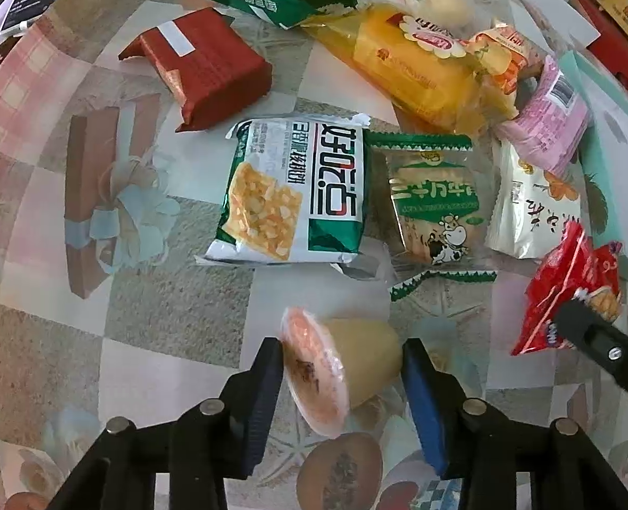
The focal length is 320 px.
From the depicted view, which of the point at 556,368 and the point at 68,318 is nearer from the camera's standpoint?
the point at 68,318

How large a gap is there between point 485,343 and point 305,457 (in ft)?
0.35

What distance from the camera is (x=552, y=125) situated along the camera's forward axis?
15.2 cm

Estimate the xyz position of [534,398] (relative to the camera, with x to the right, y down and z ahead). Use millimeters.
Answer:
(130, 86, 146)

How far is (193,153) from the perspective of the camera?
0.453 ft

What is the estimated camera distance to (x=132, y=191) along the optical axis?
0.424 feet

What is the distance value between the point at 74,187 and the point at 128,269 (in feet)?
0.17

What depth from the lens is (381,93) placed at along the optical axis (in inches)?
6.25

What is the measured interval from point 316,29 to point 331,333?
14.5 centimetres

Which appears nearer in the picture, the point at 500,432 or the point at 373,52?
the point at 500,432

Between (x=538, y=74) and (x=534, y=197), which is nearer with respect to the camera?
(x=534, y=197)

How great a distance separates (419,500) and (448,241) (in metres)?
0.13

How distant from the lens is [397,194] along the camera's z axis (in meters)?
0.13

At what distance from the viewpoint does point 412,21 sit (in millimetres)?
134

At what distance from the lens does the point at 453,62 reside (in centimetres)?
12.6

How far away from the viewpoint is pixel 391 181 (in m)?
0.13

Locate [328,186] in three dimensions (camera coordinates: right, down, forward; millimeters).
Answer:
(5, -26, 120)
